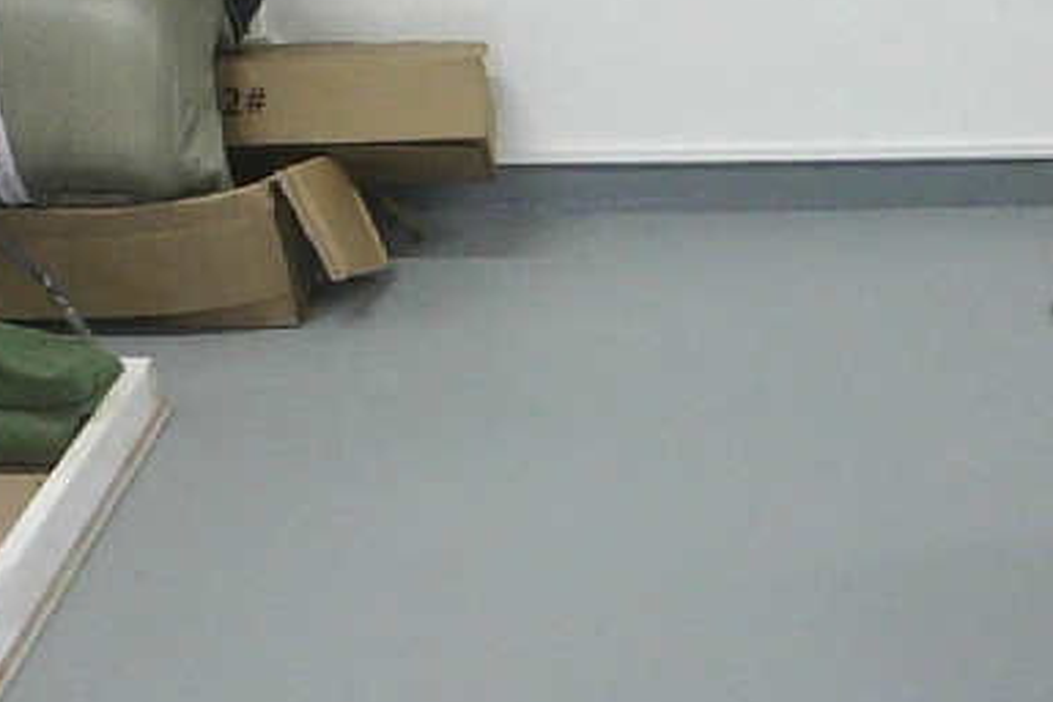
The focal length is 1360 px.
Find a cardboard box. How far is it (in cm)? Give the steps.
Position in the image: (398, 113)
Opposite edges: (355, 46), (357, 180)
Size in pixels = sqrt((357 - 355)**2 + (180 - 46)**2) = 134 px
Real size ~ 23.8 cm
Depth = focal length * real size / size in pixels = 1360 * 23.8 / 134 = 241.6 cm
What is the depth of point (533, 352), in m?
2.284
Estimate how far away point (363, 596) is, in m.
1.703
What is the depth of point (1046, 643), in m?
1.595
